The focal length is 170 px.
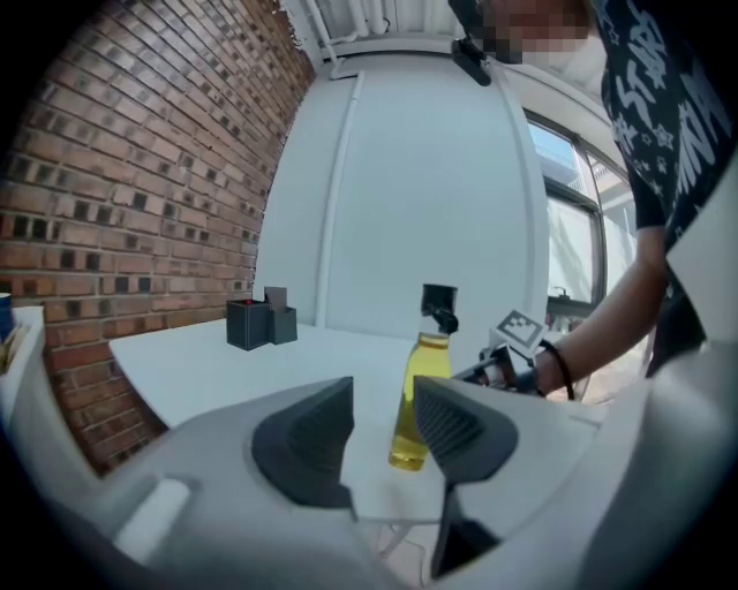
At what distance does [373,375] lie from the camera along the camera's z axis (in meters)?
0.366

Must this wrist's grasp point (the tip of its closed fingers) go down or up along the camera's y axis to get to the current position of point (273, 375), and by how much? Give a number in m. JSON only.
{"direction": "down", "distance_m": 0.109}

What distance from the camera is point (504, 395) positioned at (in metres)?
0.067

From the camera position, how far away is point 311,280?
2.292 feet

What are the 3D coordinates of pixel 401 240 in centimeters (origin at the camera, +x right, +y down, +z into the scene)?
(10.3, -20.3, 65.5)

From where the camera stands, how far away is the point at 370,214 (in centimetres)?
66.8

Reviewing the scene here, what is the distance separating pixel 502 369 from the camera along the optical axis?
6.83 inches

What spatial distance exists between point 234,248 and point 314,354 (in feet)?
1.923

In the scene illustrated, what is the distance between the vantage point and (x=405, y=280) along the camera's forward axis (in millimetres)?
657

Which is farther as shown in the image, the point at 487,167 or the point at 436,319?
the point at 487,167

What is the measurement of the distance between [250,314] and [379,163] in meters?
0.755

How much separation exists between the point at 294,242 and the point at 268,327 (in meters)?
0.428

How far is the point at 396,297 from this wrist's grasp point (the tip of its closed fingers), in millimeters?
558

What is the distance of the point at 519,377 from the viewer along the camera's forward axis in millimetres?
145

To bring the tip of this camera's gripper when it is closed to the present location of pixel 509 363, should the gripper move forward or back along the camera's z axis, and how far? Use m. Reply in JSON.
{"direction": "forward", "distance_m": 0.055}

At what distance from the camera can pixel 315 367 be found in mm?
360

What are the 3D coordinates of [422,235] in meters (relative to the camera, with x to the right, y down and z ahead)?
(0.183, -0.220, 0.643)

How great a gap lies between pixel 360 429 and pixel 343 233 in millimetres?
656

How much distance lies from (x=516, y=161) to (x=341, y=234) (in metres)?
0.889

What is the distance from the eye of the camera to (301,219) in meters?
0.702

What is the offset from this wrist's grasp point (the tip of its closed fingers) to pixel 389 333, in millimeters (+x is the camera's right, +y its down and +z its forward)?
(46, 109, 559)

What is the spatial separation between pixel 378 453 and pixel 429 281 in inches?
22.45

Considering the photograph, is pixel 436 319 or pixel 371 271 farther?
pixel 371 271

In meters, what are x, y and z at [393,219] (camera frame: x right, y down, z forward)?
(0.073, -0.289, 0.656)

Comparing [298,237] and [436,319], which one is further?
[298,237]
